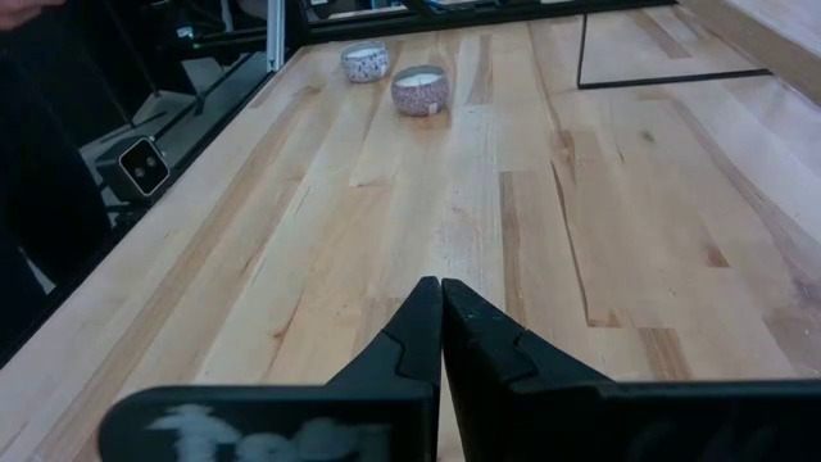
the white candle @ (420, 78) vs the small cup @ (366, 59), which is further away The small cup
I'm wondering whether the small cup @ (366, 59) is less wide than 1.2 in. No
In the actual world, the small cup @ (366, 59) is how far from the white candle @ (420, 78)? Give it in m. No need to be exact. 0.12 m
